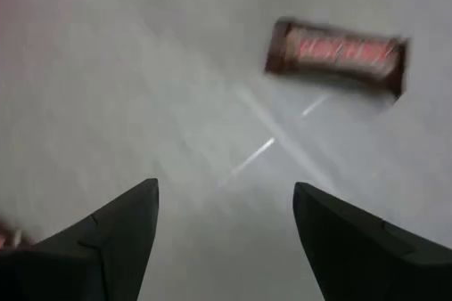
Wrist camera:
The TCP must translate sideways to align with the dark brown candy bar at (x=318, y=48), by 66 mm to the right.
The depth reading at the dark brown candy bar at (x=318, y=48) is 187 mm.
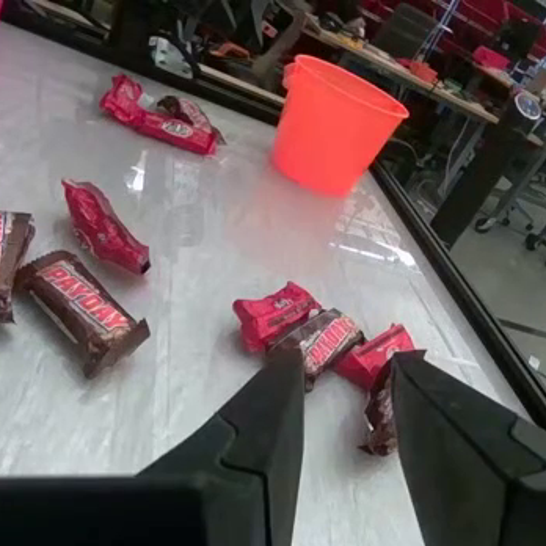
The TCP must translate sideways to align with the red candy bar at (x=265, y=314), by 33 mm to the left.
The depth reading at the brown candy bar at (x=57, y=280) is 276 mm.
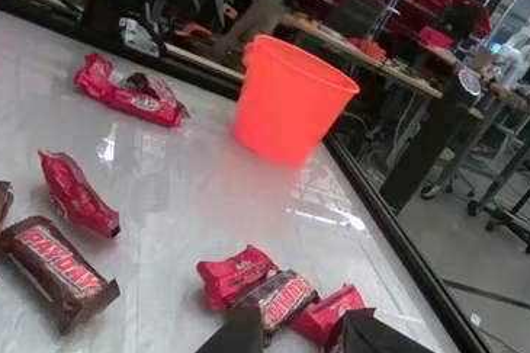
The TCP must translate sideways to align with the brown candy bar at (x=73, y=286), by 114 mm to the left.
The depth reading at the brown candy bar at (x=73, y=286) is 261 mm.
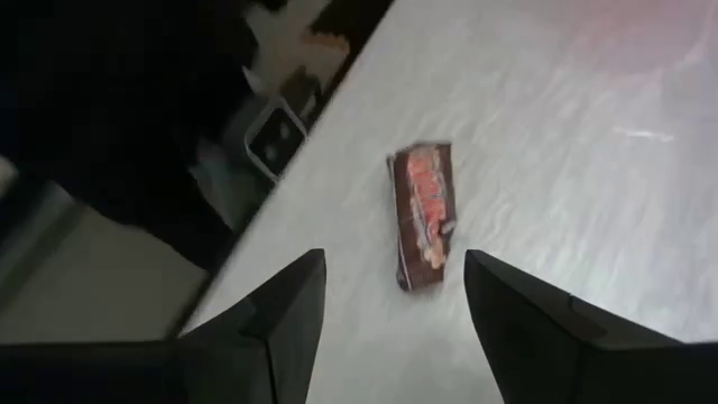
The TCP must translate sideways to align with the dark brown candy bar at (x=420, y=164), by 23 mm to the right.
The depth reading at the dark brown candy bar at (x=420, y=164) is 203 mm.
